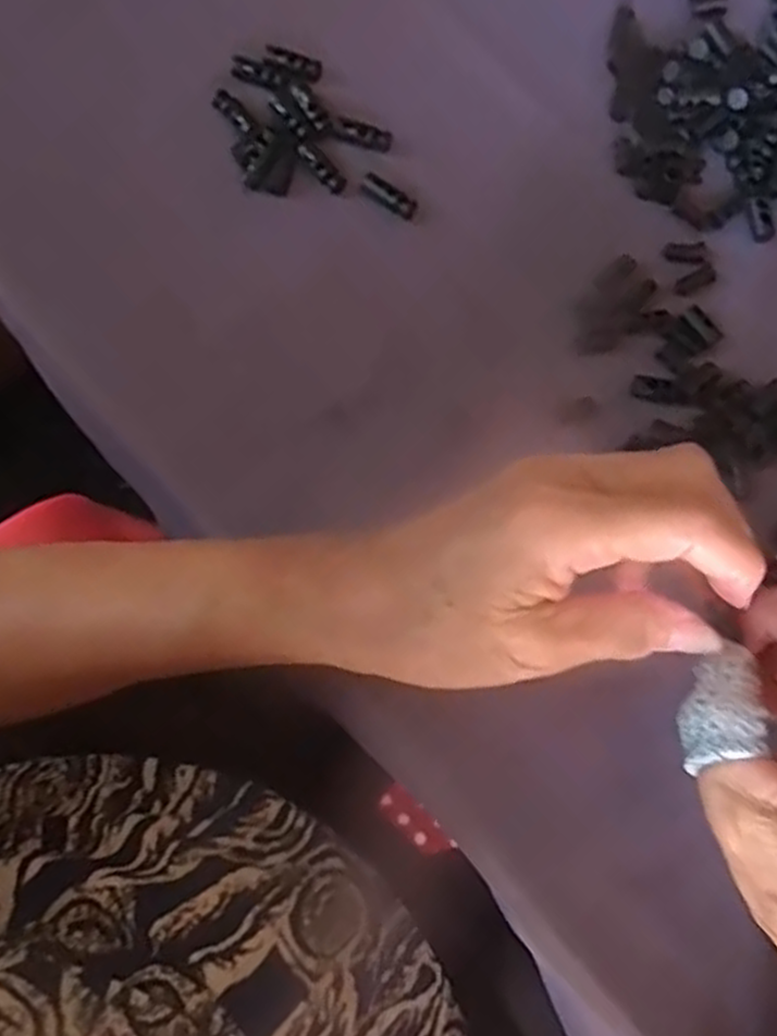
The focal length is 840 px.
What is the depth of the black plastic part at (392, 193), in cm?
35.9
